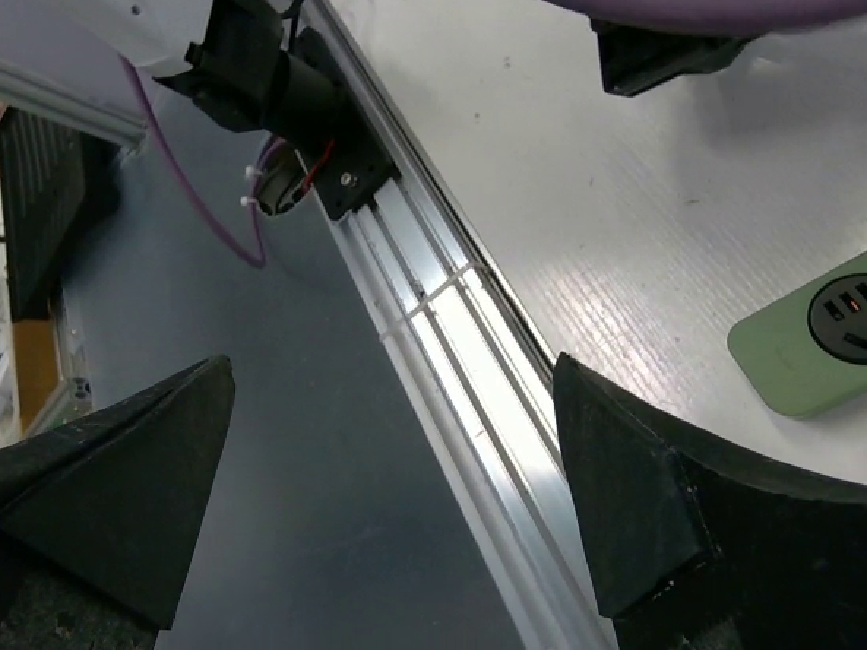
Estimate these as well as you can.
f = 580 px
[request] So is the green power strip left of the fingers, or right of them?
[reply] Right.
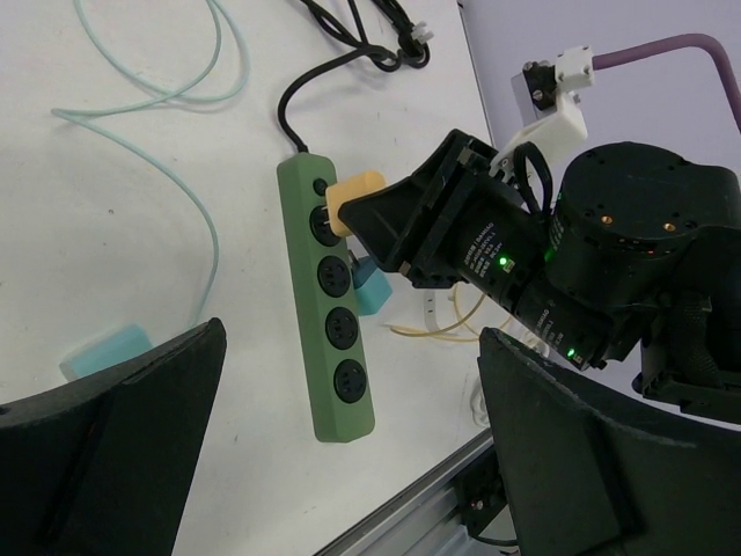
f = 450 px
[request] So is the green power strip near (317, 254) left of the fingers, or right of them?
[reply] Left.
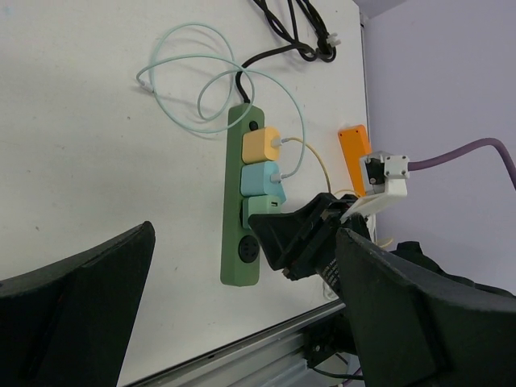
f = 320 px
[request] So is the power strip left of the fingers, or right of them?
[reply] Left.
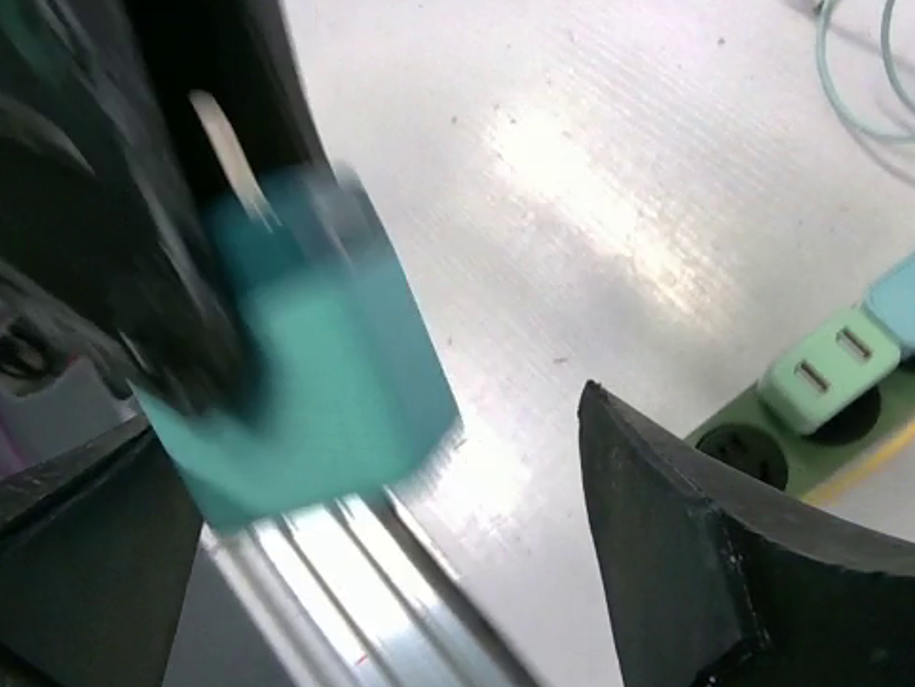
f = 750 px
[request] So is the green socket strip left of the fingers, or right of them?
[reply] Right.
